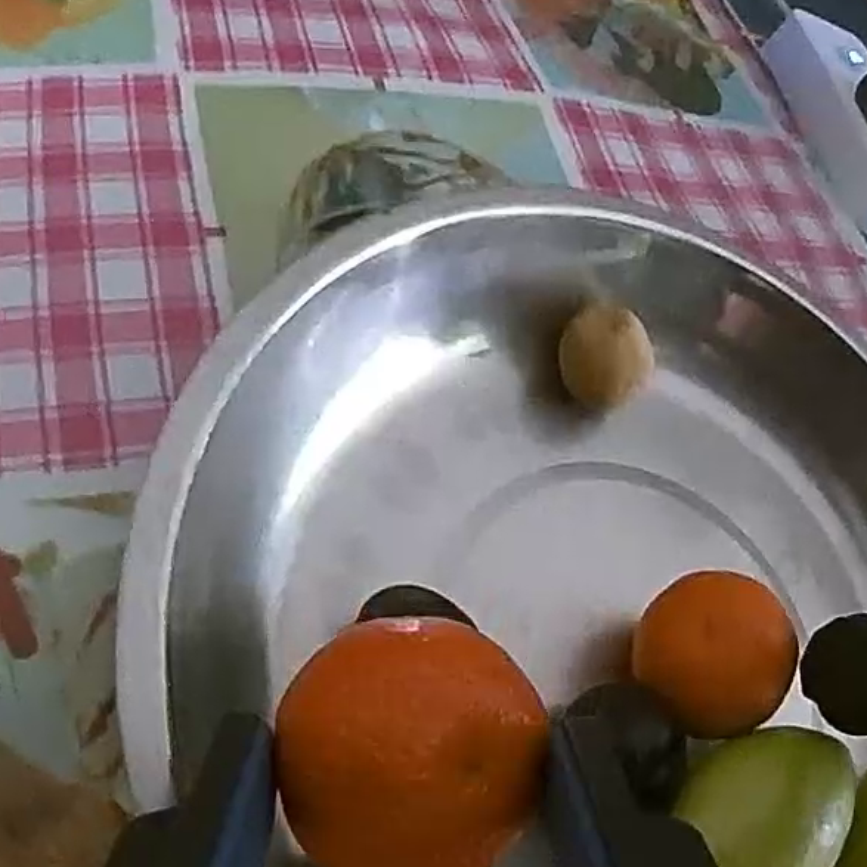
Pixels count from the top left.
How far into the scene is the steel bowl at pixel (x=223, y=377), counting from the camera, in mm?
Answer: About 162 millimeters from the camera.
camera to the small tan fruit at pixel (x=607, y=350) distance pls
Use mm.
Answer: Its depth is about 217 millimeters.
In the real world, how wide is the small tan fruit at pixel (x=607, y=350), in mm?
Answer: It measures about 26 millimeters.
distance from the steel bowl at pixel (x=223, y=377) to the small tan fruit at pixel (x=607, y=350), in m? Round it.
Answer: 0.10 meters or so.
